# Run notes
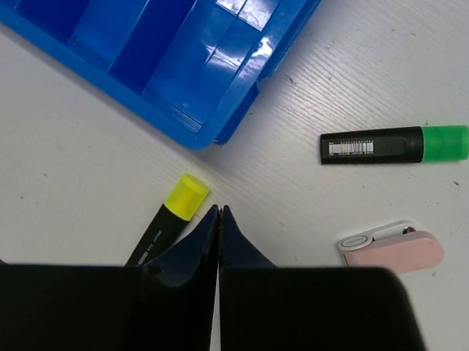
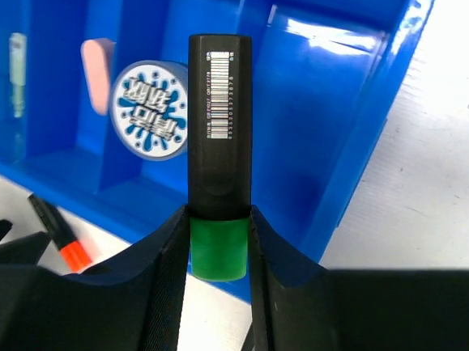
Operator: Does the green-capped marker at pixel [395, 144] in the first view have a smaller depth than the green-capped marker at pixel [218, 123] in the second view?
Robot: no
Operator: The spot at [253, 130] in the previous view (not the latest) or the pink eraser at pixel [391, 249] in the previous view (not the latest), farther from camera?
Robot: the spot at [253, 130] in the previous view (not the latest)
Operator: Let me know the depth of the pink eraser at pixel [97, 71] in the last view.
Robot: 24.5 cm
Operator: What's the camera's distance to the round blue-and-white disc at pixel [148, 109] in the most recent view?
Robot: 20.2 cm
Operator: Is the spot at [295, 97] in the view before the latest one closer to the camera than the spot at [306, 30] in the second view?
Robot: no
